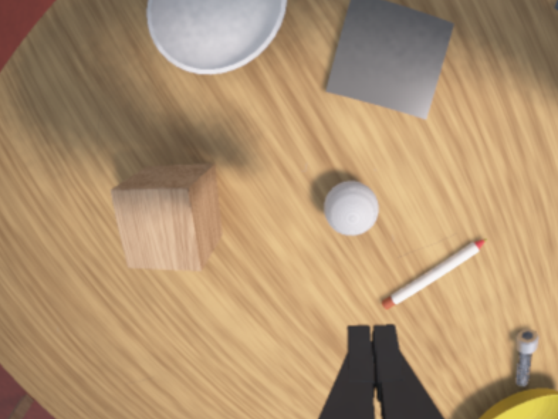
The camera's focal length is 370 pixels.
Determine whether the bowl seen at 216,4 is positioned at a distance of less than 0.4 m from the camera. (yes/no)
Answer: Yes
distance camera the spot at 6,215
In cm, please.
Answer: Estimated at 33.5 cm.
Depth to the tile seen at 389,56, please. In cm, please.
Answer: Maybe 23.0 cm.
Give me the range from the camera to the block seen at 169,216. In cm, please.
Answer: Roughly 23.7 cm from the viewpoint.
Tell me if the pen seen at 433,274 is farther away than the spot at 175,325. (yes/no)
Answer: No
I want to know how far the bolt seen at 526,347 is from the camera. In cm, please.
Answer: Looks like 28.9 cm.
